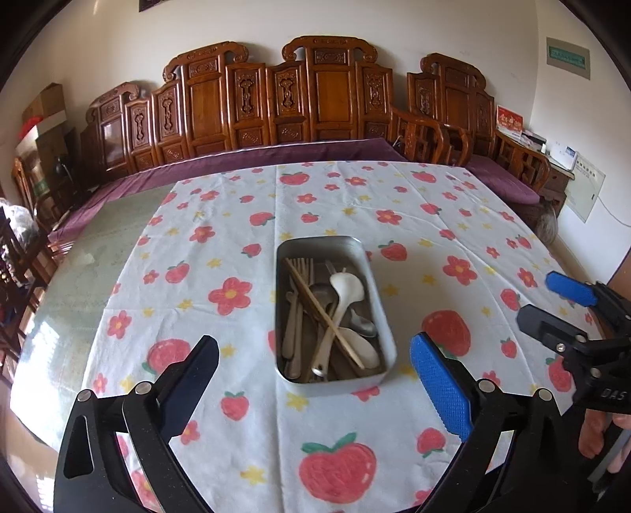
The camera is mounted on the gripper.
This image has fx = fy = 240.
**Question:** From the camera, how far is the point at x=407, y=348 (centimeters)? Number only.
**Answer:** 28.5

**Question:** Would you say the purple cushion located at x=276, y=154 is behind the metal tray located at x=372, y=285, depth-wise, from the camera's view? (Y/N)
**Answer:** Y.

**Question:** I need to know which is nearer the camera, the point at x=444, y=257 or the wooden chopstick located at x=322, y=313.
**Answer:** wooden chopstick located at x=322, y=313

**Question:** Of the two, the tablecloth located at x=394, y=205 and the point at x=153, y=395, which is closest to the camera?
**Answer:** point at x=153, y=395

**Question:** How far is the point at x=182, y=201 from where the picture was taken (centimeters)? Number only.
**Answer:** 56.5

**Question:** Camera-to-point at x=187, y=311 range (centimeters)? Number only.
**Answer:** 32.7

